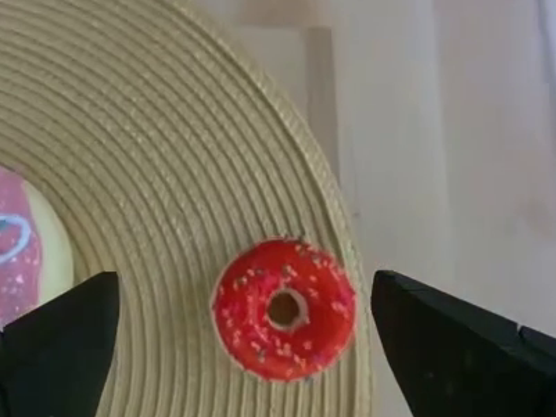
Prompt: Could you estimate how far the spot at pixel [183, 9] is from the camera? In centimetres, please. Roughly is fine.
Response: 18 centimetres

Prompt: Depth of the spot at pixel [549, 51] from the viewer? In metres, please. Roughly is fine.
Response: 0.21 metres

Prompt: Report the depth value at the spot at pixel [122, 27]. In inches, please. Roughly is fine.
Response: 7 inches

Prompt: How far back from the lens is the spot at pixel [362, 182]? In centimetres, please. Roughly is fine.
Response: 18 centimetres

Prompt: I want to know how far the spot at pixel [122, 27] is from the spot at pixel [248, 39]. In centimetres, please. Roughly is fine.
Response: 5 centimetres

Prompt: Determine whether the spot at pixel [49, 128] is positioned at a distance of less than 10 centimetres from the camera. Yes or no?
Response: no

